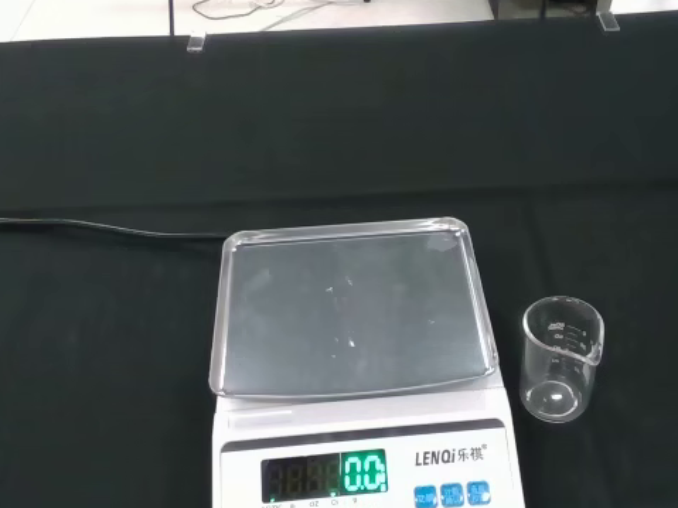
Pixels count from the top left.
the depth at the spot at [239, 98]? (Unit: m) Somewhere near 0.928 m.
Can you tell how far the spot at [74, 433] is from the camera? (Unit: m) Depth: 0.617 m.
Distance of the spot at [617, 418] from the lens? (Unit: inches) The camera is 23.5 in from the spot at [617, 418].
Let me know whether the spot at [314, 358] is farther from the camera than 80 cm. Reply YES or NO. NO
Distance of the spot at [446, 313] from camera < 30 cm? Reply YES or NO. NO
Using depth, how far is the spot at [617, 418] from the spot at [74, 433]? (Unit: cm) It comes to 37.7 cm.
